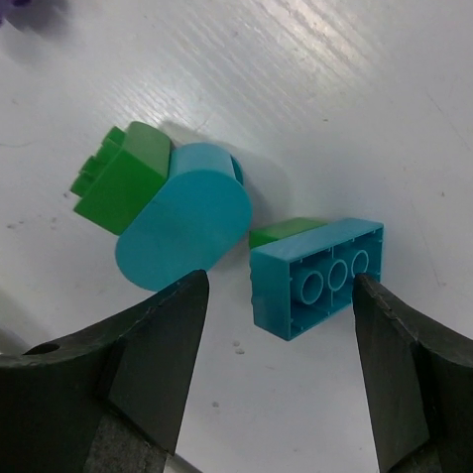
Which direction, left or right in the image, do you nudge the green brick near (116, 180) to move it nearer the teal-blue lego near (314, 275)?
right
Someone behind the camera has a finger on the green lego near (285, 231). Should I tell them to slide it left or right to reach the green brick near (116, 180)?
left
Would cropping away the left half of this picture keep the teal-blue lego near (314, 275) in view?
yes
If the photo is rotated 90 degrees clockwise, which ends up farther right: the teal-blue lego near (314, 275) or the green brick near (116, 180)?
the green brick
